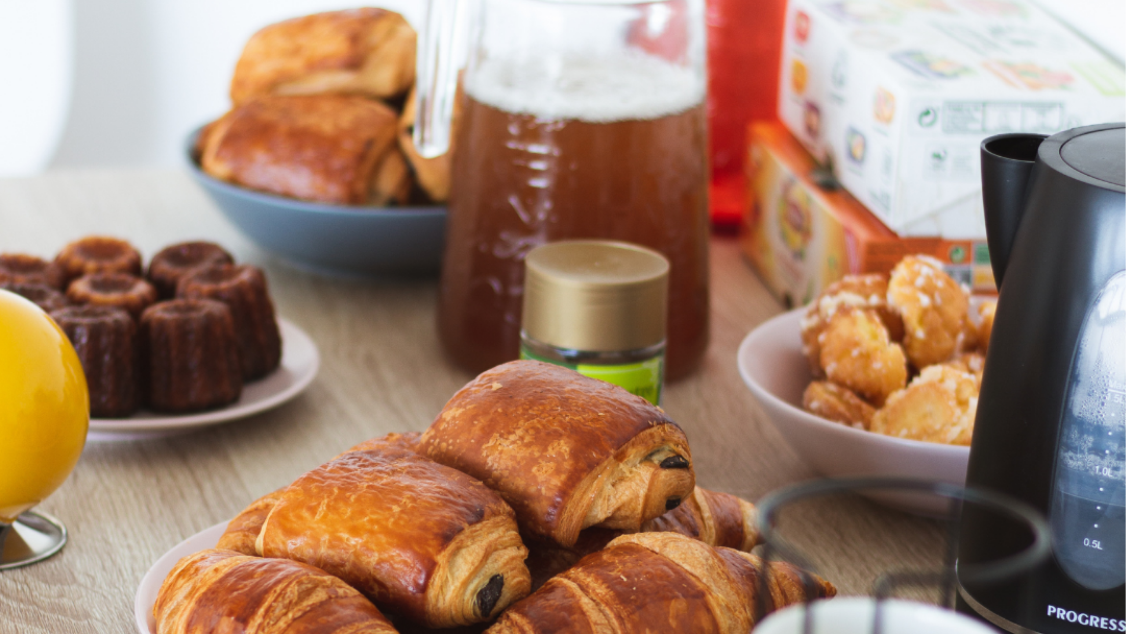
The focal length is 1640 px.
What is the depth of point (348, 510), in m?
0.595
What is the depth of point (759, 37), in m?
1.173
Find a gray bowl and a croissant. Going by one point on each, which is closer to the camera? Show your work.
Gray bowl: at (331, 229), depth: about 99.4 cm
Croissant: at (661, 590), depth: about 58.2 cm
Comparison: 58.2 < 99.4
Closer to the camera: croissant
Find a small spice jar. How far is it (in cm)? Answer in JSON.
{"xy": [598, 311], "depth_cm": 73.2}
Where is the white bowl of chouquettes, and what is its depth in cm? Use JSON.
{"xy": [877, 374], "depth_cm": 77.7}
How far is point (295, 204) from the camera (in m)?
0.985
